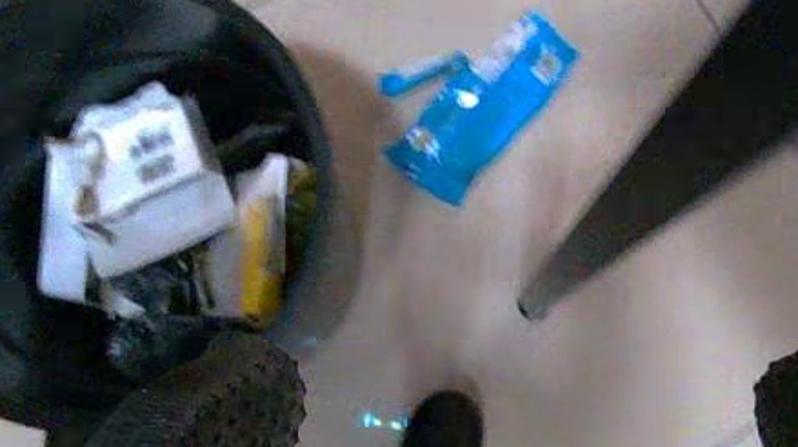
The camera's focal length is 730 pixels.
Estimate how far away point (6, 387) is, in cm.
41.9
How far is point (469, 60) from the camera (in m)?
0.63
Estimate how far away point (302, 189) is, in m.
0.50
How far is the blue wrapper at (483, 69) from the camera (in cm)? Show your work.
True size: about 18.1 cm
Edge pixels: (397, 168), (535, 11)
Size in the image = sqrt((535 - 397)^2 + (168 - 11)^2) = 209 px
Depth = focal length * true size / size in the image = 730 * 18.1 / 209 = 63.2 cm
